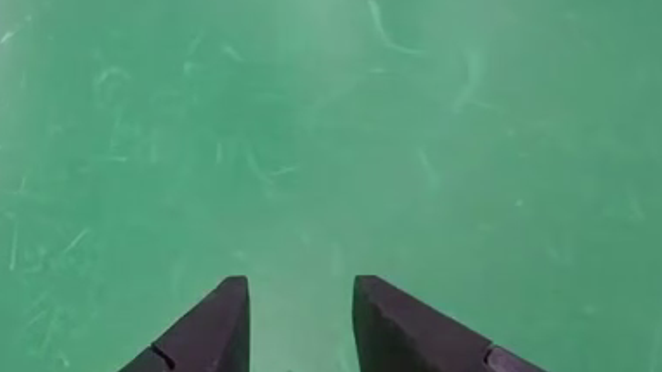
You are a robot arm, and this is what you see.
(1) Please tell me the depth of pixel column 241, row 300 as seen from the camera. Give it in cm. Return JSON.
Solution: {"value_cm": 9.2}
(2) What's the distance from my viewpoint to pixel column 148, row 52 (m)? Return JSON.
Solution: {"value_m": 0.289}
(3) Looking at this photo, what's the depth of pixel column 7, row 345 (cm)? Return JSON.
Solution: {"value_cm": 20.6}
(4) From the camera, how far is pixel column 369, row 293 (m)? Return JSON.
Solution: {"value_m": 0.099}
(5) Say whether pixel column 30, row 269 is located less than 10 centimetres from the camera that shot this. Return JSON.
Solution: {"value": false}
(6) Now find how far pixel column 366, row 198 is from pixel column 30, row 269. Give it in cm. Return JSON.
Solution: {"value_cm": 14.6}
